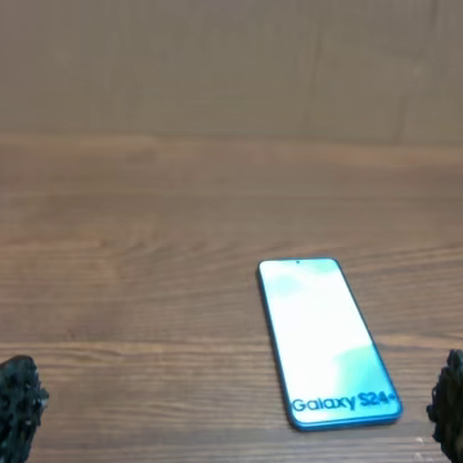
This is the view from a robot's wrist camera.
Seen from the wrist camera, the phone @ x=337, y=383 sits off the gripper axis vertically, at 14 cm down.
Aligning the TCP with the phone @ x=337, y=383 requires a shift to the right.
